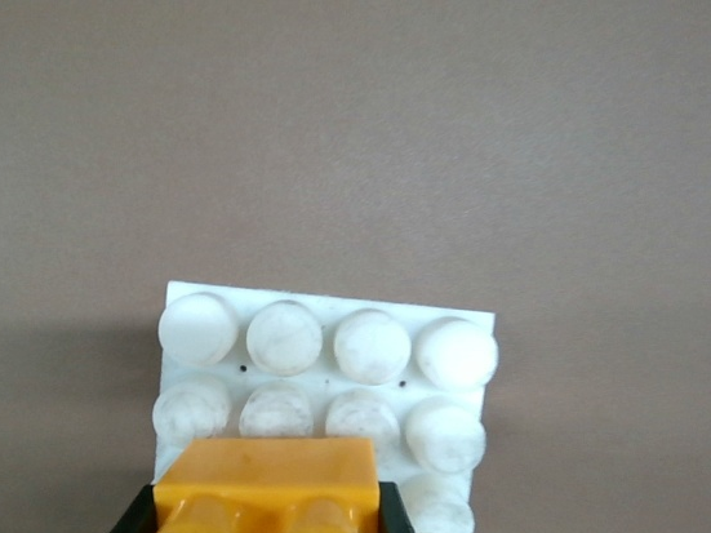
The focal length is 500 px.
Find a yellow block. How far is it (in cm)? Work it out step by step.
Pixel: (276, 515)
Opposite edges: (160, 528), (376, 528)
Apparent size = 376 - 160 = 216 px
Physical size ≈ 5.6 cm
Distance from the camera = focal length × physical size / apparent size = 500 × 5.6 / 216 = 13.0 cm
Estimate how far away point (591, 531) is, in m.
0.206
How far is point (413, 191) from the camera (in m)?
0.193
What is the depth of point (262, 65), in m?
0.188
